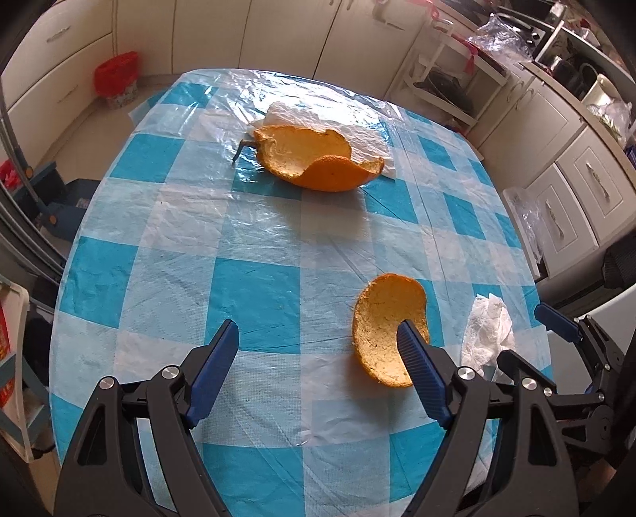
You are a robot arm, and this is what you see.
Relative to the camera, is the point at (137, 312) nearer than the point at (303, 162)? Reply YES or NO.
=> YES
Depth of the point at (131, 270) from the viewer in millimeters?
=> 122
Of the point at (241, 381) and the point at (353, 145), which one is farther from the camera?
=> point at (353, 145)
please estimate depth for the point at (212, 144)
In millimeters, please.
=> 186
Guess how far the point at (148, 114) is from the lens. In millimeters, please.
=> 179
